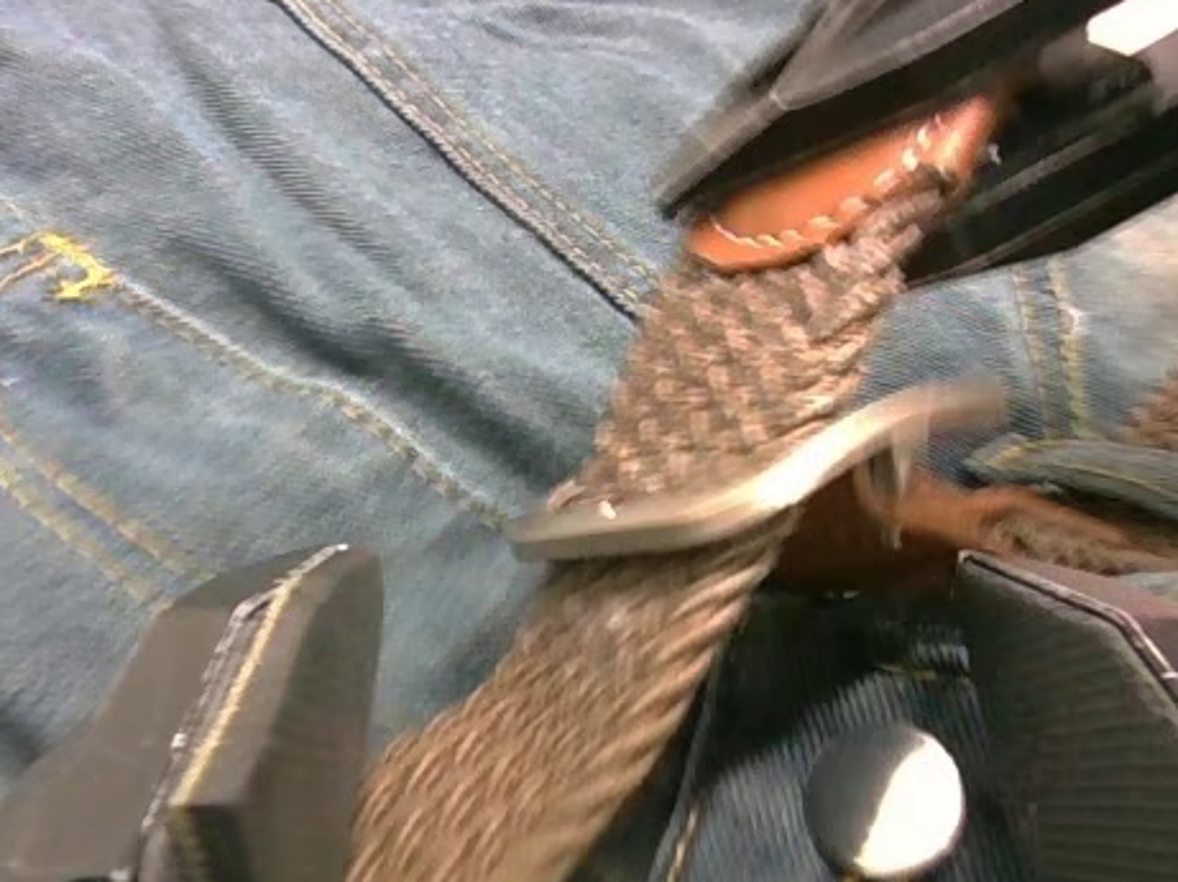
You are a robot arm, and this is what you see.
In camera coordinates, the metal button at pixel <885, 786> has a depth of 11 centimeters.
